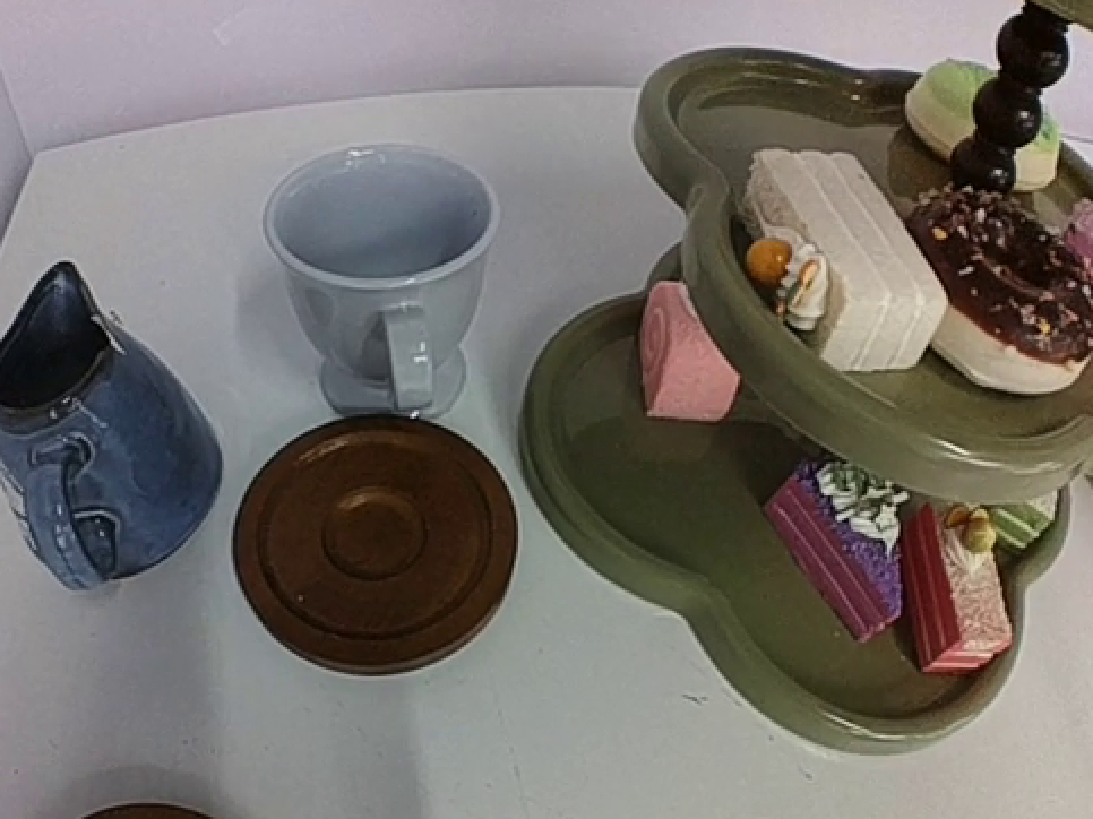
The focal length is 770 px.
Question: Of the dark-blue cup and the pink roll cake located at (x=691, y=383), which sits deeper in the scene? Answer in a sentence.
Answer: Seen from the camera, of the dark-blue cup and the pink roll cake located at (x=691, y=383) the further one is the pink roll cake.

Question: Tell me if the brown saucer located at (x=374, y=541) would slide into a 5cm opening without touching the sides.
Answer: no

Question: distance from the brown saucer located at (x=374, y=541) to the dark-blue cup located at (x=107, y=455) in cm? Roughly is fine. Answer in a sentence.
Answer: Measured in 3D, the distance from the brown saucer located at (x=374, y=541) to the dark-blue cup located at (x=107, y=455) is 11cm.

